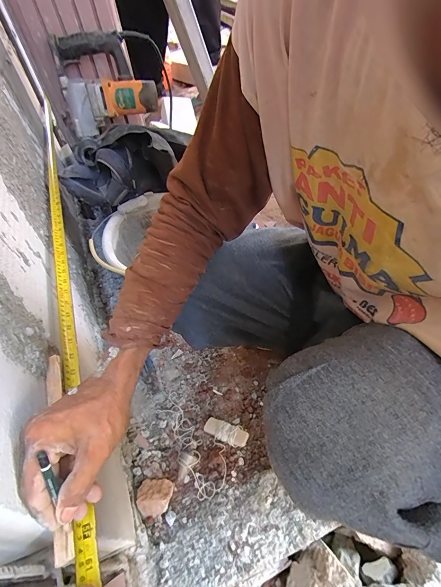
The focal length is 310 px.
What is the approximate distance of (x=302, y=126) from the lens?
0.858 feet

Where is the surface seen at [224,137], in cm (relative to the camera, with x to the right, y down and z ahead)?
(0.4, -14.8, 29.4)

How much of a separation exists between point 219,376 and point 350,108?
1.949 feet

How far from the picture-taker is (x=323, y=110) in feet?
0.779

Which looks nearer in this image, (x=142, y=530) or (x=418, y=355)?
(x=418, y=355)

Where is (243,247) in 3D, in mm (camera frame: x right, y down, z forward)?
(34, -67, 452)

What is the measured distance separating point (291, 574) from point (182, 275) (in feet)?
1.644

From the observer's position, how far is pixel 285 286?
0.452 metres

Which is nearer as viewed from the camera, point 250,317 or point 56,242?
point 250,317

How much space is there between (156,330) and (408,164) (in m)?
0.262

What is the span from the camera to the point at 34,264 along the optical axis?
1.556 feet

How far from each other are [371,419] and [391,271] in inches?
4.90

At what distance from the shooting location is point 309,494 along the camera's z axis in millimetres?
194

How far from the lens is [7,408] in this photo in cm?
27.7

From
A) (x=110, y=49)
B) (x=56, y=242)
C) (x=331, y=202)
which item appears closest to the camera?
(x=331, y=202)

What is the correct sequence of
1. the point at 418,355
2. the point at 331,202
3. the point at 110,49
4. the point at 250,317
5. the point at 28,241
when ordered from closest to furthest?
the point at 418,355 → the point at 331,202 → the point at 250,317 → the point at 28,241 → the point at 110,49

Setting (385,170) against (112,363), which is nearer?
(385,170)

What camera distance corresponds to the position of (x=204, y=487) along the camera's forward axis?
0.541 meters

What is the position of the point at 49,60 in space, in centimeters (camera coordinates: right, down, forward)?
(-43.0, -58.9, 78.2)

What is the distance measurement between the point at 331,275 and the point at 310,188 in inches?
4.51

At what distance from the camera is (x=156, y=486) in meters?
0.536

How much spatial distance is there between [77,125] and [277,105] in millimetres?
756

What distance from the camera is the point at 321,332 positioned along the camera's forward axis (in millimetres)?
385
